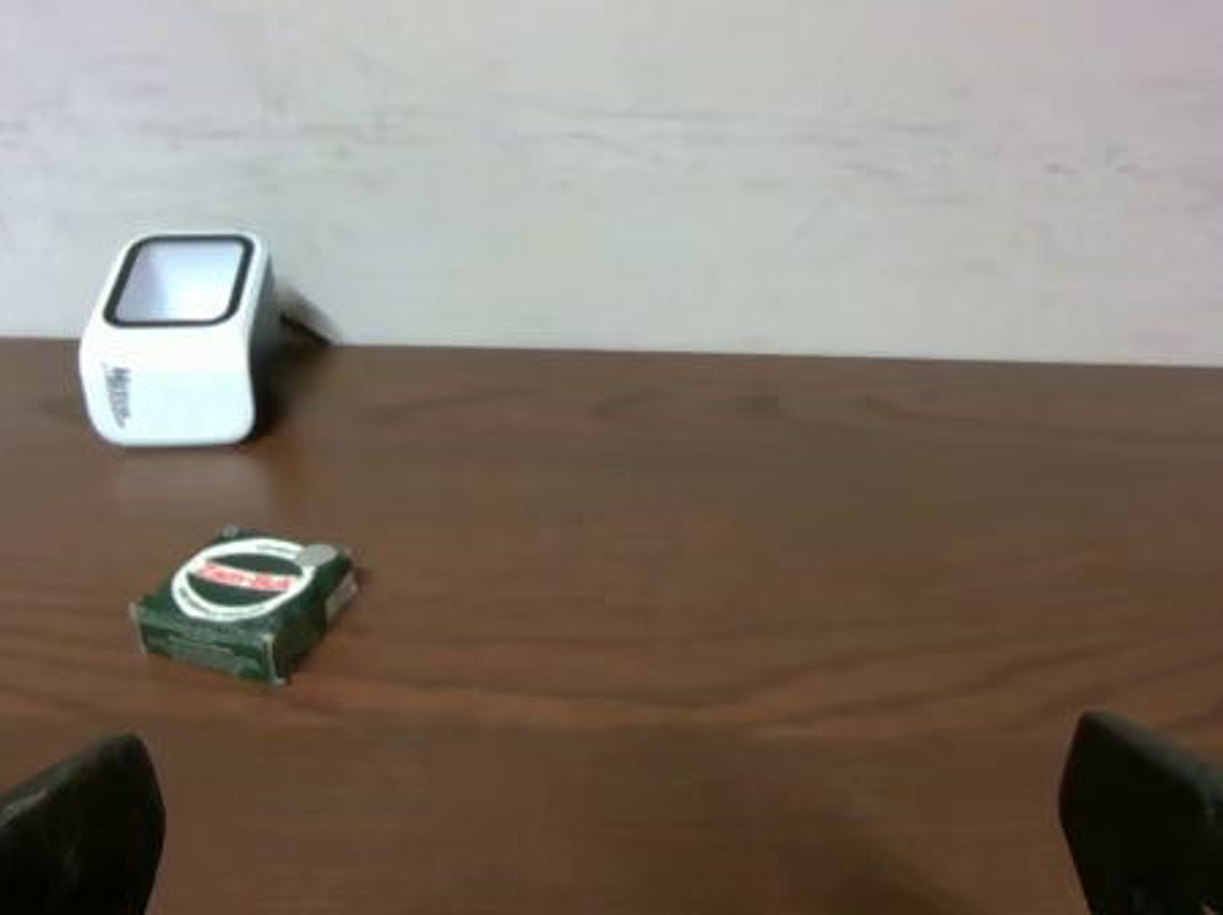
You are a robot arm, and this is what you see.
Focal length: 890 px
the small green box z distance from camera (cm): 33
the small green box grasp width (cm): 7
